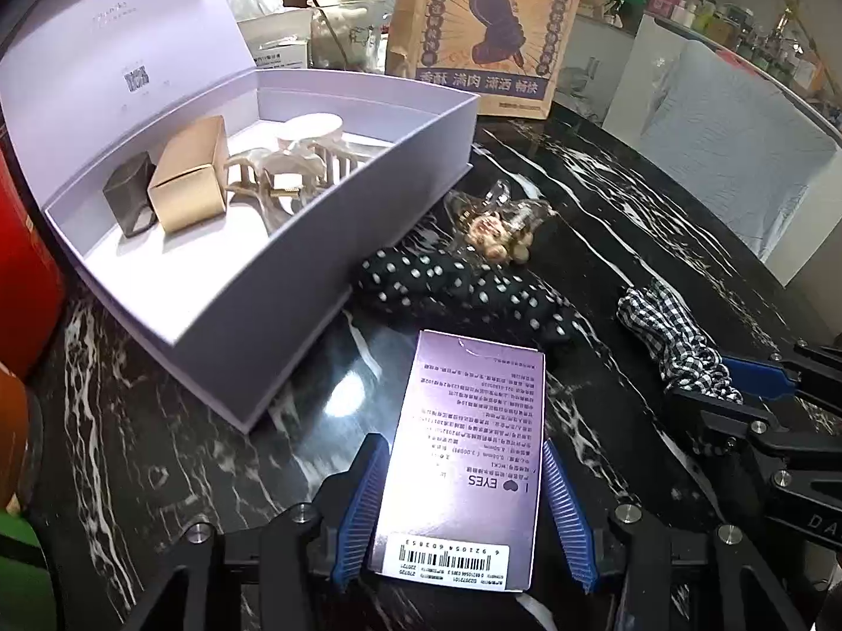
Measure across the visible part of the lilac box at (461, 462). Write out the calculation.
Actual size ≈ 4.7 cm
Endpoints: (393, 450), (540, 477)
Apparent size = sqrt((540 - 393)^2 + (477 - 450)^2) = 149 px
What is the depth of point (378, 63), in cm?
33.8
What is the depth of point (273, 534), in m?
0.067
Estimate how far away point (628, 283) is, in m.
0.198
